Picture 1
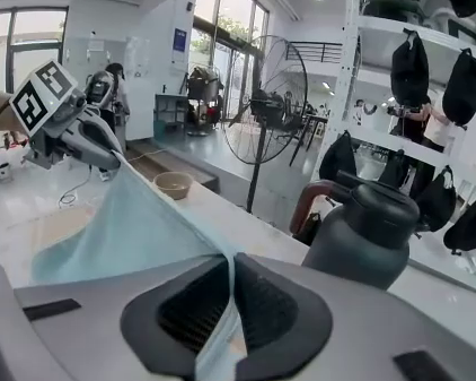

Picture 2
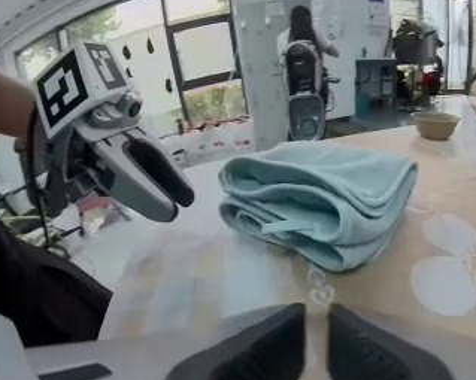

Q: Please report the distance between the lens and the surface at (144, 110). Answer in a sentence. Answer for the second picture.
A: Measured from the camera, the surface at (144, 110) is 3.31 m away.
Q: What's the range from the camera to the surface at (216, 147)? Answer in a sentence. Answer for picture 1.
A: Along the camera's viewing axis, the surface at (216, 147) is 2.82 m out.
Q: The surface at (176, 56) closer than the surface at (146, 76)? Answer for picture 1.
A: Nope
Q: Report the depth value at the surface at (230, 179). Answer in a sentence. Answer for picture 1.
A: The z-distance from the camera to the surface at (230, 179) is 1.88 m.
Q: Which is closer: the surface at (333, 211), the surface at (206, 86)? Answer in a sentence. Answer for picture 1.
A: Checking the surface at (333, 211) against the surface at (206, 86), the one with less depth is the surface at (333, 211).
